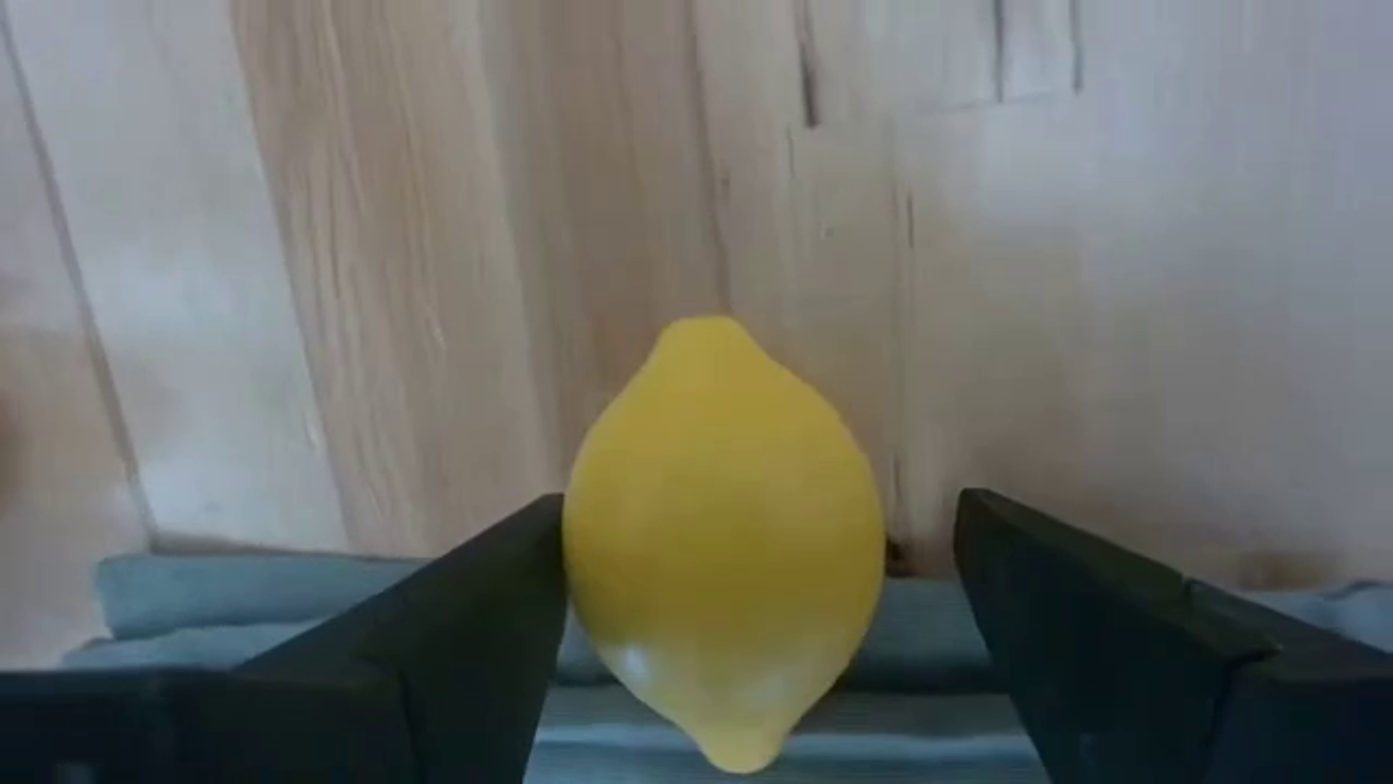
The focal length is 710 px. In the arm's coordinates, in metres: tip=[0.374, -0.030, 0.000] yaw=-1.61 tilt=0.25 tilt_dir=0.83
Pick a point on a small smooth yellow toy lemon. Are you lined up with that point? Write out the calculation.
Small smooth yellow toy lemon: pixel (725, 530)
Where the gripper would land: (769, 515)
Gap right in the image ~ -0.003 m
Gap up in the image ~ 0.006 m, ignoring height (the point only appears below the landing spot because of the viewpoint)
Image right, in the arm's axes = (cos(yaw), sin(yaw)) = (cos(-1.61), sin(-1.61)) = (-0.039, -0.999)
Image up, in the arm's axes = (-sin(yaw), cos(yaw)) = (0.999, -0.039)
Move = gap right * image right + gap up * image up = -0.003 * (-0.039, -0.999) + 0.006 * (0.999, -0.039) = (0.006, 0.003) m
Target = tip + move = (0.374, -0.030) + (0.006, 0.003) = (0.380, -0.027) m
Length of the move = sqrt(0.006**2 + 0.003**2) = 0.007 m
Lined up (within 0.02 m)? 0.007 < 0.02, so yes
